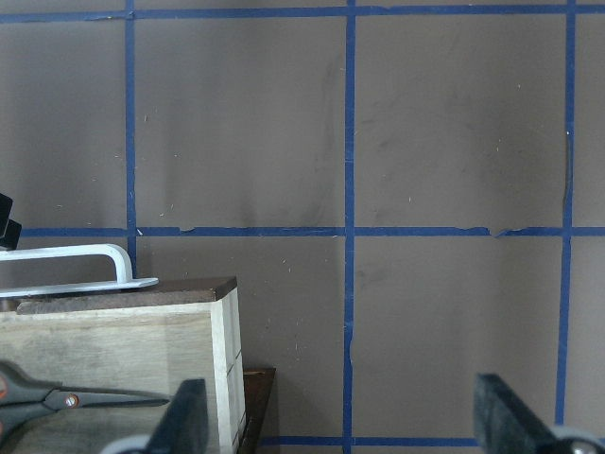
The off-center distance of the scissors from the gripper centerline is 9.2 inches to the left.
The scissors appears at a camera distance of 13.7 inches.
